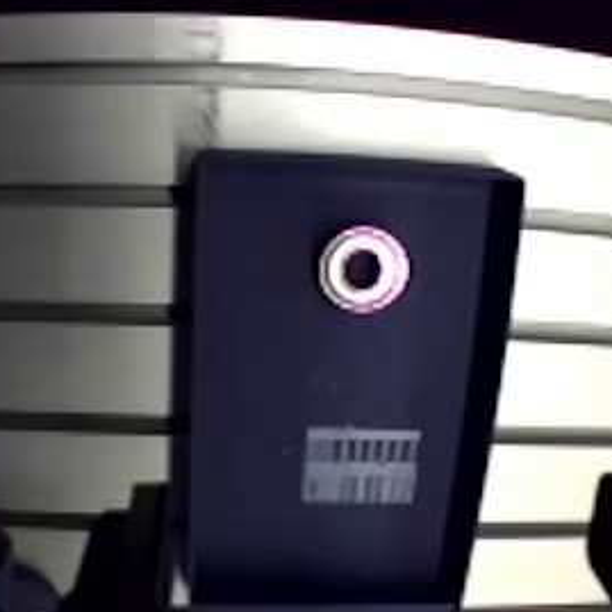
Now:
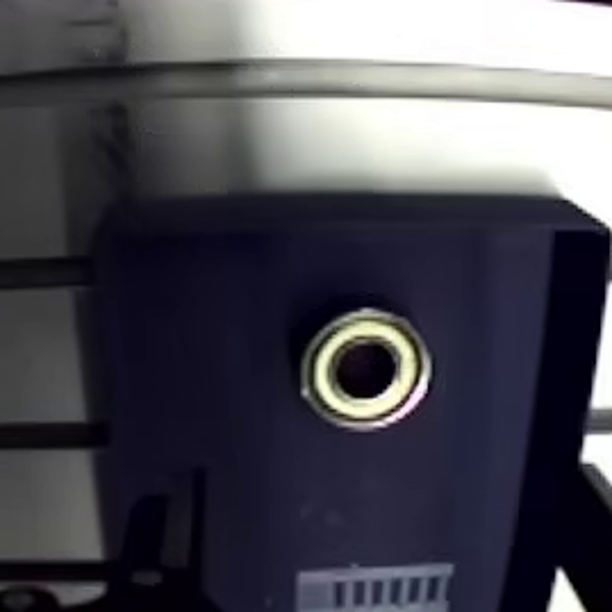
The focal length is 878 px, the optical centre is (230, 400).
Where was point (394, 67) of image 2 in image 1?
[391, 78]
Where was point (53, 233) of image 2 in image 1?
[164, 168]
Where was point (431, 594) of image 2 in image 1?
[404, 456]
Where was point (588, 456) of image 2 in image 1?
[520, 357]
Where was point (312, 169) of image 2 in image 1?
[336, 140]
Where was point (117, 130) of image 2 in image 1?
[210, 104]
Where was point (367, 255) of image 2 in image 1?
[368, 197]
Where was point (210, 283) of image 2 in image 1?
[265, 208]
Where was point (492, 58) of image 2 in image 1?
[455, 74]
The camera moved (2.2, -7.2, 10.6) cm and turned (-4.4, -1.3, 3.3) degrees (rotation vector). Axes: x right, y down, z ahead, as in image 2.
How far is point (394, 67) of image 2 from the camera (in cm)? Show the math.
In image 1: (391, 78)
Lens distortion: too large to triangulate
Depth by eye ≈ 21.2 cm
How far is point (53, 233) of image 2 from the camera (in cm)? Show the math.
In image 1: (164, 168)
Lens distortion: too large to triangulate
Depth by eye ≈ 22.4 cm
